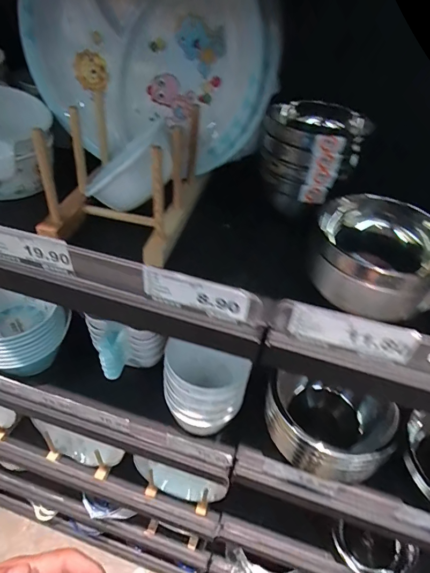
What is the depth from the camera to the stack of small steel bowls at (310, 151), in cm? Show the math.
Opposite edges: (297, 100), (296, 216)
Real size parallel to the image plane ≈ 12.7 cm
Size in pixels = √((297 - 296)² + (216 - 100)²) = 116 px
Focal length ≈ 380 px
Distance = focal length × real size / size in pixels = 380 × 12.7 / 116 = 41.6 cm
